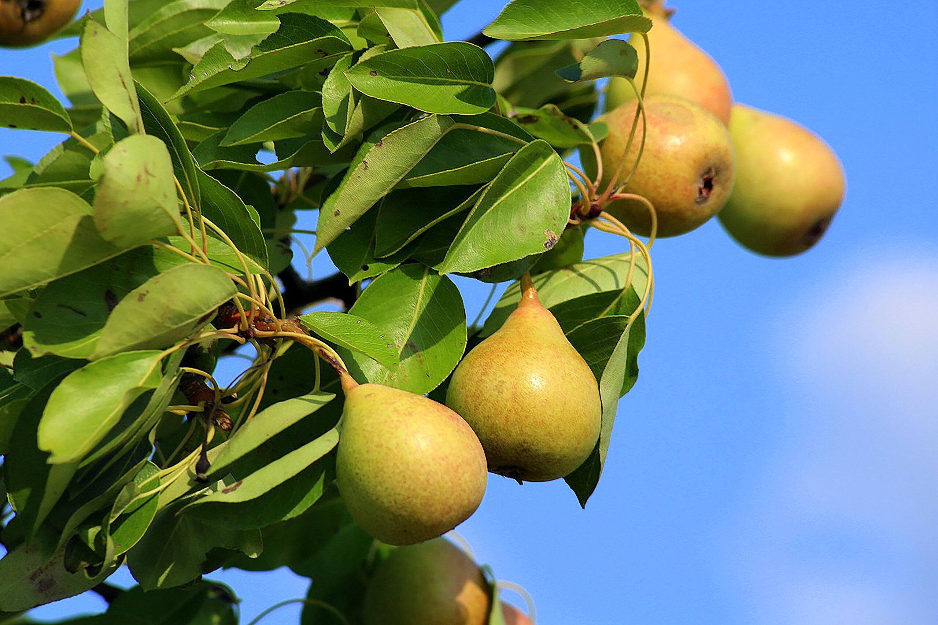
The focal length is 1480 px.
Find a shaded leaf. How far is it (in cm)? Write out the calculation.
Position in the image: (165, 309)
Opposite edges: (94, 352), (227, 277)
Size in pixels = √((227 - 94)² + (352 - 277)²) = 153 px
Physical size ≈ 5.6 cm
Depth = focal length · physical size / size in pixels = 1480 · 5.6 / 153 = 54.2 cm
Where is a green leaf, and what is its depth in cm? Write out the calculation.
Position in the image: (609, 386)
Opposite edges: (584, 506), (618, 318)
Size in pixels = √((618 - 584)² + (506 - 318)²) = 191 px
Physical size ≈ 8.5 cm
Depth = focal length · physical size / size in pixels = 1480 · 8.5 / 191 = 65.9 cm
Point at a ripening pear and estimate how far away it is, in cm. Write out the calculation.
Position in the image: (529, 396)
Opposite edges: (521, 278), (546, 480)
Size in pixels = √((546 - 521)² + (480 - 278)²) = 204 px
Physical size ≈ 8.3 cm
Depth = focal length · physical size / size in pixels = 1480 · 8.3 / 204 = 60.2 cm
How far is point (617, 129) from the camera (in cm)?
77.3
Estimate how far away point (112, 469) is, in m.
0.603
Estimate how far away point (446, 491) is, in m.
0.561
